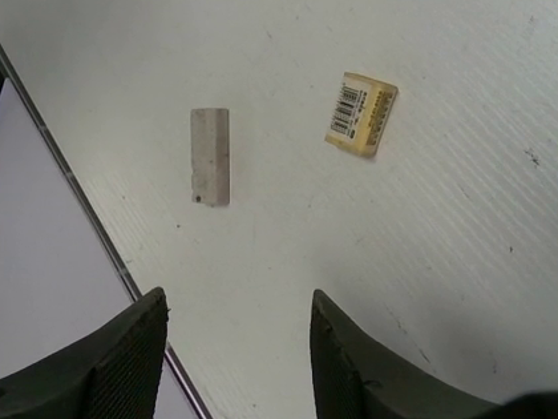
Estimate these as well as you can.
How far forward until the jaws are level with the beige eraser at x=210, y=123?
Answer: Roughly 0.155 metres
The beige eraser at x=210, y=123 left of the gripper? (Y/N)
Answer: Y
